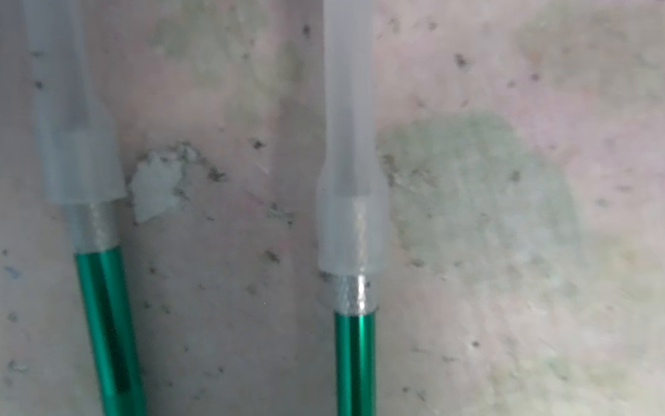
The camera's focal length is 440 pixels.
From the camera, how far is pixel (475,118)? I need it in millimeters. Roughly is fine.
80
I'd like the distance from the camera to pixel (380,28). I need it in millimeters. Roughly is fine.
77
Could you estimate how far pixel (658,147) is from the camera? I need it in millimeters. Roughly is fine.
81
